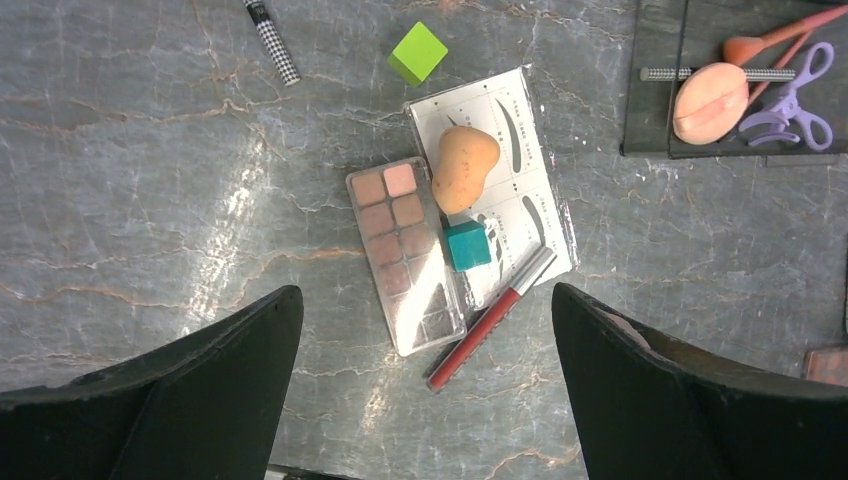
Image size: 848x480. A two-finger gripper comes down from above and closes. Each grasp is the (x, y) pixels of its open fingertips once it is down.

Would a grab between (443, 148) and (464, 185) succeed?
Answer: No

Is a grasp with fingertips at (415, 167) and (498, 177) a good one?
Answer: Yes

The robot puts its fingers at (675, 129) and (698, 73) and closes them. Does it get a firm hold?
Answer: No

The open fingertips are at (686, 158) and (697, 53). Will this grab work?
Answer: Yes

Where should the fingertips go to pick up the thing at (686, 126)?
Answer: [[679, 157], [688, 53]]

